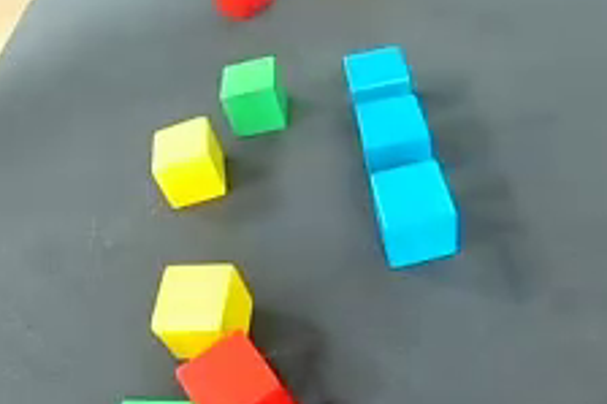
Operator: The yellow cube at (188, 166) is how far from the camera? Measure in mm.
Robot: Close to 272mm.
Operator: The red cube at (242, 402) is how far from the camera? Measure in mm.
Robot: Close to 190mm.
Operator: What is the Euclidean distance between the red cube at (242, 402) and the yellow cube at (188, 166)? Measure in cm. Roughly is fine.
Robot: Approximately 13cm.
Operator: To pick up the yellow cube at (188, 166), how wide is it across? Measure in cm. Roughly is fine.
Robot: 4cm
